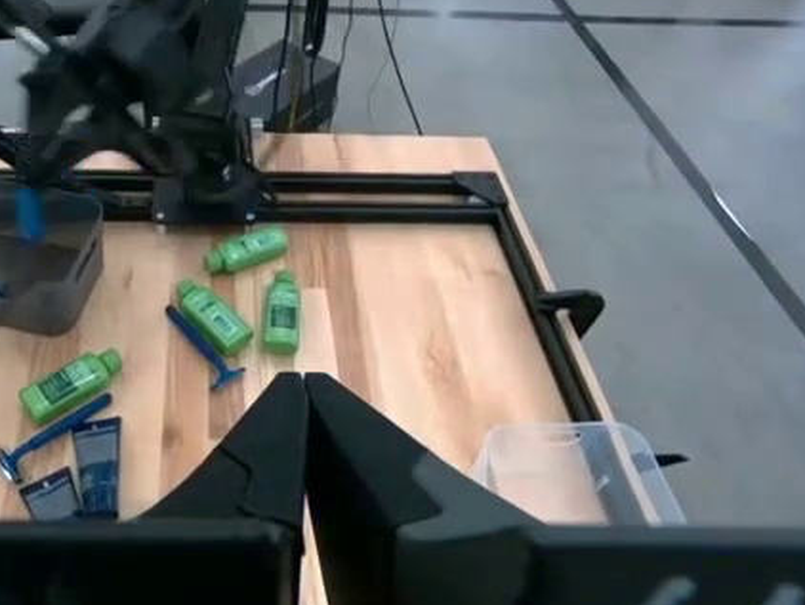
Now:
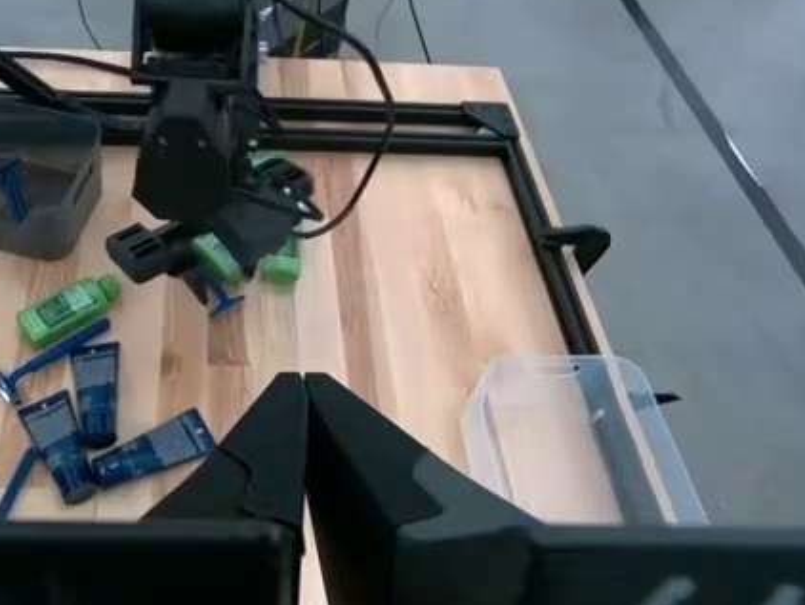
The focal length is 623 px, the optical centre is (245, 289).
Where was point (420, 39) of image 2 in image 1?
[411, 112]
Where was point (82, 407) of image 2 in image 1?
[84, 485]
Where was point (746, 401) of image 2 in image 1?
[759, 458]
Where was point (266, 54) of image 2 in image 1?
[260, 129]
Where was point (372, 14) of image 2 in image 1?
[363, 87]
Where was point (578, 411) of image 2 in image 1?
[583, 478]
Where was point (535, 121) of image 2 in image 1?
[524, 188]
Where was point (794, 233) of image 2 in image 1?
[790, 286]
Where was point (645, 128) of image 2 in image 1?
[634, 187]
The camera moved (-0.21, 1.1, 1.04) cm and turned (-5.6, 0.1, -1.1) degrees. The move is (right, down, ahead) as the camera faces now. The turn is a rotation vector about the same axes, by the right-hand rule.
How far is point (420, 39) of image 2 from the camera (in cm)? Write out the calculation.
Match in image 1: (411, 112)
Lens distortion: small
Corrected for the turn = (411, 112) rotated by (5.6, -0.1, 1.1) degrees = (419, 48)
Parallax in y = 48 - 39 = 9 px, too small to triangulate
Depth ≈ 247.9 cm
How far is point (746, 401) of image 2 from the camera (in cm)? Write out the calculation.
Match in image 1: (759, 458)
Lens distortion: small
Corrected for the turn = (759, 458) rotated by (5.6, -0.1, 1.1) degrees = (743, 403)
Parallax in x = 743 - 746 = -3 px, too small to triangulate
Depth ≈ 162.3 cm
